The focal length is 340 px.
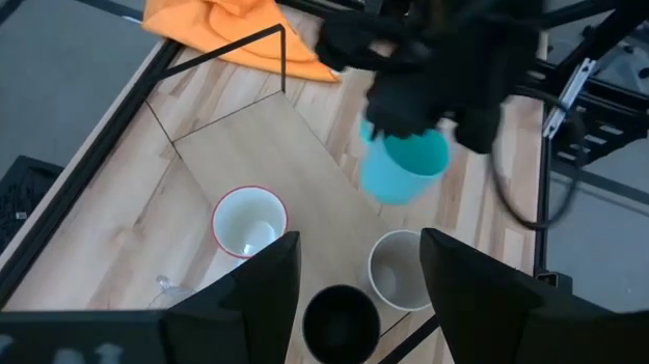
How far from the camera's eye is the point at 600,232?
1540mm

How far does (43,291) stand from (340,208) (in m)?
0.425

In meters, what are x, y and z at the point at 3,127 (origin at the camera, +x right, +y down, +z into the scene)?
(-1.386, -0.238, 1.458)

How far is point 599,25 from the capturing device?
0.577 m

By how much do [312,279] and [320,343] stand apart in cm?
13.6

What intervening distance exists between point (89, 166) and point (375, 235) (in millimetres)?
451

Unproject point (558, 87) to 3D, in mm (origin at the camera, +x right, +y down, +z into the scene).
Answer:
(489, -198, 694)

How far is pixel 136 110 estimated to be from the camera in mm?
580

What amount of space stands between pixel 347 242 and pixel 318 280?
0.227 ft

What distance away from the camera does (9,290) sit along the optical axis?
0.446 metres

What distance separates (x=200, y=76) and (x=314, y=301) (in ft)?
1.589

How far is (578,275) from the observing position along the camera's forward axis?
1445 mm

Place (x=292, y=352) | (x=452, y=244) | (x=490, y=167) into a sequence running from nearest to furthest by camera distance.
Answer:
1. (x=452, y=244)
2. (x=292, y=352)
3. (x=490, y=167)

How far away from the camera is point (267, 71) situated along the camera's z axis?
0.648 metres

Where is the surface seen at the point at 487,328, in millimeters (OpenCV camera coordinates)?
(34, 30, 68)

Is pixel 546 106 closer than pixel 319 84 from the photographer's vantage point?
No

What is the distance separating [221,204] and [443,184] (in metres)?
0.393

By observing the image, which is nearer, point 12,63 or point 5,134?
point 5,134

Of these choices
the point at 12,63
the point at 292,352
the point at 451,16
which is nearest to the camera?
the point at 451,16

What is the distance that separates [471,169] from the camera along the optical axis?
0.614 metres

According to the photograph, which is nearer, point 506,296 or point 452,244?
point 506,296

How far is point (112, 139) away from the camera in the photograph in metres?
0.546

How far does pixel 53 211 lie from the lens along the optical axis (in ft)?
1.594
